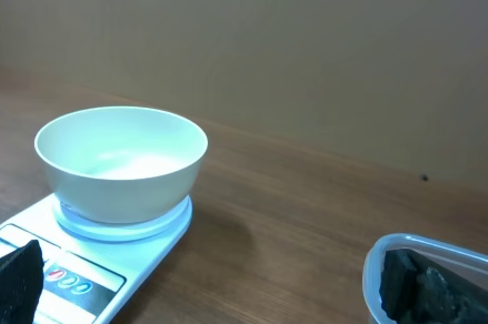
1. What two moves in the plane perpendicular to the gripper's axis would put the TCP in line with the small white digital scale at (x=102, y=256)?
4.1 inches to the left, then 6.4 inches down
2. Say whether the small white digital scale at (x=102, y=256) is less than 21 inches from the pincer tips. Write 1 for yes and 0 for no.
1
